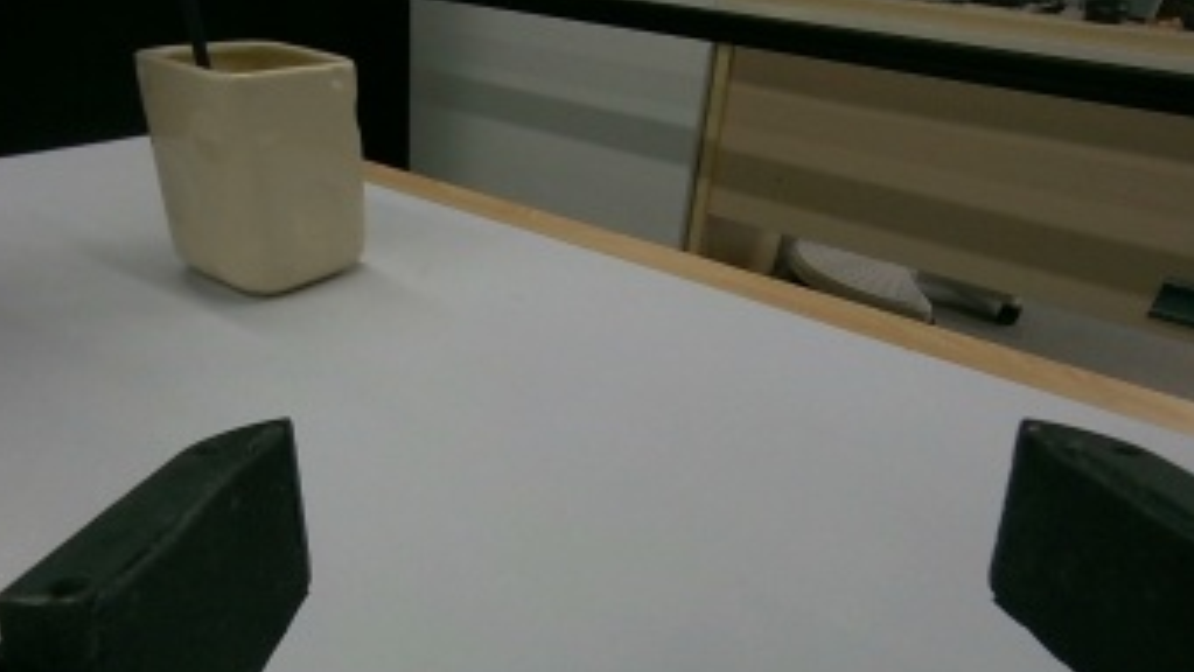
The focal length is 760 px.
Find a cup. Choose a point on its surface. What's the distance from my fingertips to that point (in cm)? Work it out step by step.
Where the fingertips would meet: at (640, 446), depth ≈ 11.2 cm
Cup: at (257, 155), depth ≈ 34.2 cm
Forward = object depth - fingertip depth = 34.2 - 11.2 = 23.0 cm
Right of the fingertips ≈ -15.4 cm
Down from the fingertips ≈ -11.8 cm
Distance = √(forward² + right² + down²) = √(23.0² + (-15.4)² + (-11.8)²) = 30.1 cm
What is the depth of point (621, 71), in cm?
147.1
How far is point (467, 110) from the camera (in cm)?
168.4
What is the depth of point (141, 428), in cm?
28.0
